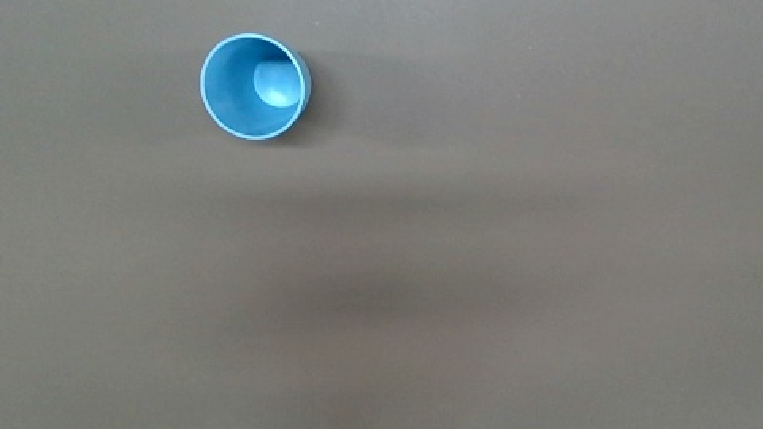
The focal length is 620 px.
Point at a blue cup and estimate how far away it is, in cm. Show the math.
Pixel: (254, 81)
Edge pixels: (215, 46), (291, 122)
Span in the image = sqrt((291 - 215)^2 + (122 - 46)^2) = 107 px
Real span ≈ 8.8 cm
Distance = focal length * real span / span in the image = 620 * 8.8 / 107 = 51.0 cm
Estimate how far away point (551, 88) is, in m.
0.58
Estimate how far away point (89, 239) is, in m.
0.60
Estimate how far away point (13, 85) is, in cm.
55.2
